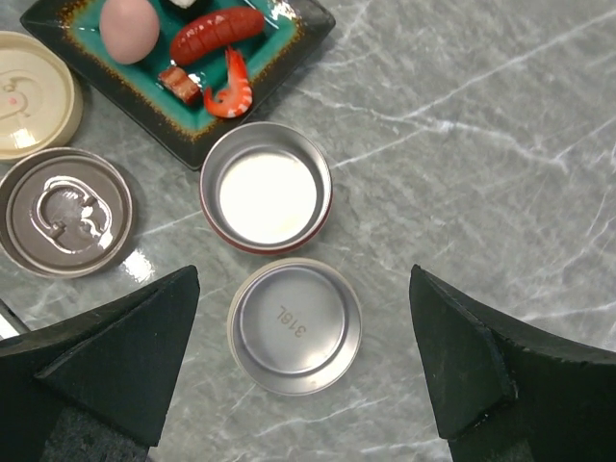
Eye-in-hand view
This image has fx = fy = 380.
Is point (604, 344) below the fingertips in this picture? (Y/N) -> Y
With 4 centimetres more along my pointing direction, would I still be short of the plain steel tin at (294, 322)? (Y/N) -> Y
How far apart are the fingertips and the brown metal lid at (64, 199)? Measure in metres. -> around 0.301 metres
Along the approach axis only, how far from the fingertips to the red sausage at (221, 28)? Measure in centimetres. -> around 27.9 centimetres
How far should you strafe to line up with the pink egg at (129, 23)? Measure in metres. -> left 0.157 metres
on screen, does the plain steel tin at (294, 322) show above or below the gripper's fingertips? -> below
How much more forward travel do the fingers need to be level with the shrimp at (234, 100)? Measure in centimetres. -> around 23.1 centimetres
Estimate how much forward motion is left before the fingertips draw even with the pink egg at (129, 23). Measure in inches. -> around 10.3 inches
